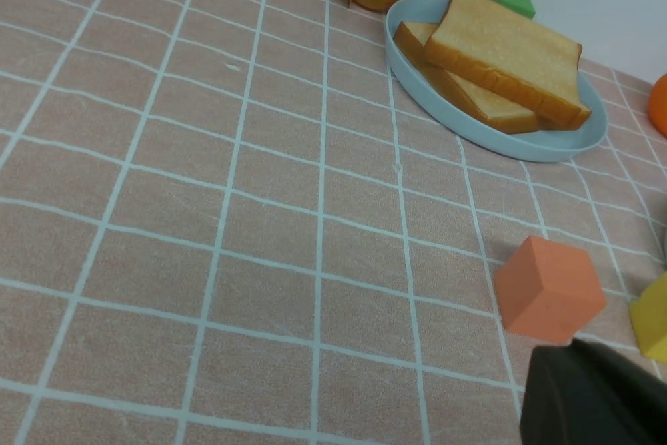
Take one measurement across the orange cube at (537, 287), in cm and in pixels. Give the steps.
Real span ≈ 5.6 cm
Opposite edges: (494, 276), (604, 306)
Span in pixels = √((604 - 494)² + (306 - 276)²) = 114 px
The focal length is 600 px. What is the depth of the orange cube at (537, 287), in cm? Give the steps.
Depth = focal length × real span / span in pixels = 600 × 5.6 / 114 = 29.5 cm
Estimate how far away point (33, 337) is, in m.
0.201
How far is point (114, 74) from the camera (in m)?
0.309
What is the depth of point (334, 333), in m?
0.254
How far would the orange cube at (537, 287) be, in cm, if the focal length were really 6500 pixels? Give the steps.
Depth = focal length × real span / span in pixels = 6500 × 5.6 / 114 = 319.3 cm
